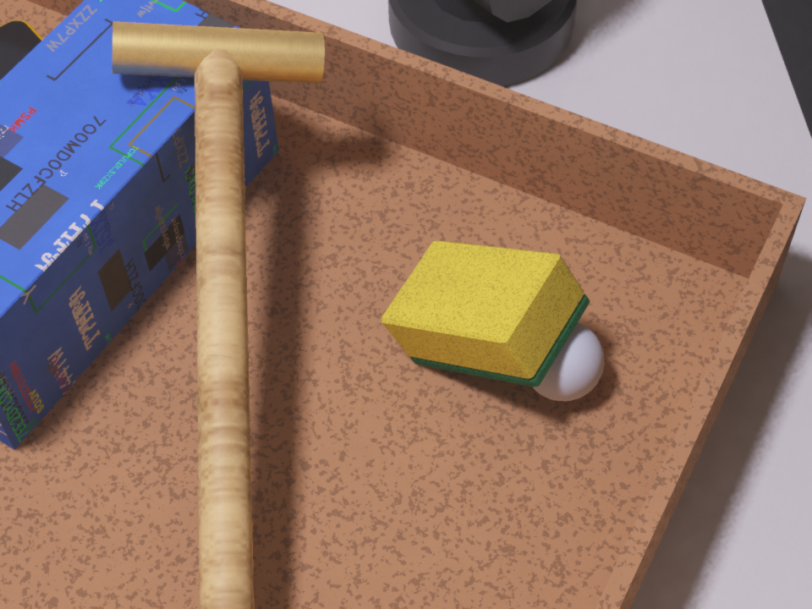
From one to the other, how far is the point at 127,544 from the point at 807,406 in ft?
1.191

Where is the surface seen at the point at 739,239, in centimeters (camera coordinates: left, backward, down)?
(-18.2, -79.7, -3.5)

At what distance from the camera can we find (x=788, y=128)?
0.884m

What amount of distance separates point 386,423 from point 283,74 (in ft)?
0.632

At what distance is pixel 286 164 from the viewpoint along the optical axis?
2.861ft

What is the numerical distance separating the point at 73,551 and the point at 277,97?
1.028 ft

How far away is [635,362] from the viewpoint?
79.2 cm

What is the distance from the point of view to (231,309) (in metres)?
0.711

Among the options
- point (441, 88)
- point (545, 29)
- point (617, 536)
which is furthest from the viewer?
point (545, 29)

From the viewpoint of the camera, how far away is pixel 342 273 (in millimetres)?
828

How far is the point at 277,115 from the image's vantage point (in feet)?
2.931

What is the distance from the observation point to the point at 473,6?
0.879 m

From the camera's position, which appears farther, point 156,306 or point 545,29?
point 545,29

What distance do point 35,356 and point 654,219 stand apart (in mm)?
344

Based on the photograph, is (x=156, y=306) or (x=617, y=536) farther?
(x=156, y=306)

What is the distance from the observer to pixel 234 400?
0.695m

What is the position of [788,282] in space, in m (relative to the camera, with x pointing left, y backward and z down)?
(-0.215, -0.822, -0.012)
